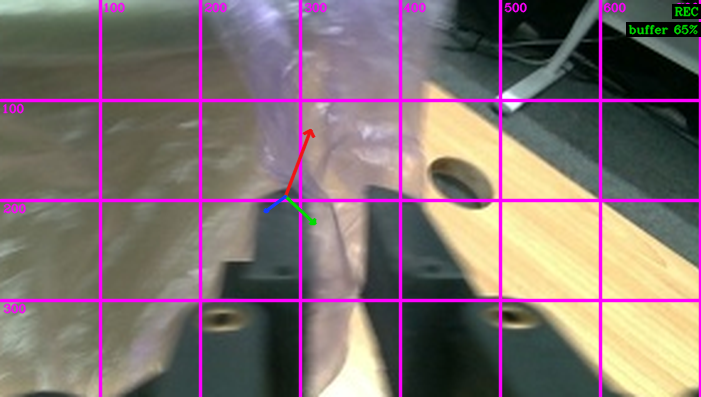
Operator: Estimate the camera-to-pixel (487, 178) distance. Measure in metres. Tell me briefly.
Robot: The distance from the camera to pixel (487, 178) is 0.407 metres.
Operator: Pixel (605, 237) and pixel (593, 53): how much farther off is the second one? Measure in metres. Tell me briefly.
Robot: Compared with pixel (605, 237), pixel (593, 53) is farther from the lens by 1.563 metres.
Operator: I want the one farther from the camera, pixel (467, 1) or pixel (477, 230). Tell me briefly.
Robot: Between pixel (467, 1) and pixel (477, 230), the object deeper in the scene is pixel (467, 1).
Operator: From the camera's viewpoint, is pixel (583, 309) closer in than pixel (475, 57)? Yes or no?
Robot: yes
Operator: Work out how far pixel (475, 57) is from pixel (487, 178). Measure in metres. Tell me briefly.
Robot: As the crow flies, pixel (475, 57) to pixel (487, 178) is 1.595 metres.
